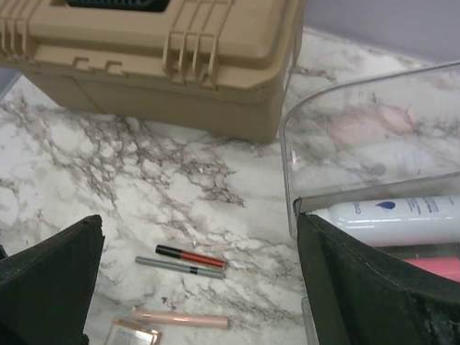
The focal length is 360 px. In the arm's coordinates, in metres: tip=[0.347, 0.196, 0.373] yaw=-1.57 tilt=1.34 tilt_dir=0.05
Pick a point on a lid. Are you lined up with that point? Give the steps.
Lid: at (199, 15)
Going straight down, the gripper lands at: (268, 312)
Offset right in the picture ~ -0.038 m
Offset up in the picture ~ 0.283 m
Picture right, in the arm's axes = (cos(yaw), sin(yaw)) = (cos(-1.57), sin(-1.57)) = (0.001, -1.000)
Picture up, in the arm's axes = (-sin(yaw), cos(yaw)) = (1.000, 0.001)
Move = offset right * picture right + offset up * picture up = -0.038 * (0.001, -1.000) + 0.283 * (1.000, 0.001) = (0.283, 0.038) m
Goal = tip + move = (0.347, 0.196) + (0.283, 0.038) = (0.630, 0.234) m
Distance to move = sqrt(0.283**2 + 0.038**2) = 0.286 m
Lined up (within 0.02 m)? 0.286 >= 0.02, so no
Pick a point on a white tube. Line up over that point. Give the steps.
White tube: at (437, 219)
Going straight down, the gripper lands at: (268, 312)
Offset right in the picture ~ 0.167 m
Offset up in the picture ~ 0.058 m
Picture right, in the arm's axes = (cos(yaw), sin(yaw)) = (cos(-1.57), sin(-1.57)) = (0.001, -1.000)
Picture up, in the arm's axes = (-sin(yaw), cos(yaw)) = (1.000, 0.001)
Move = offset right * picture right + offset up * picture up = 0.167 * (0.001, -1.000) + 0.058 * (1.000, 0.001) = (0.058, -0.167) m
Goal = tip + move = (0.347, 0.196) + (0.058, -0.167) = (0.405, 0.029) m
Distance to move = sqrt(0.058**2 + (-0.167)**2) = 0.177 m
Lined up before the move (within 0.02 m)? 0.177 >= 0.02, so no
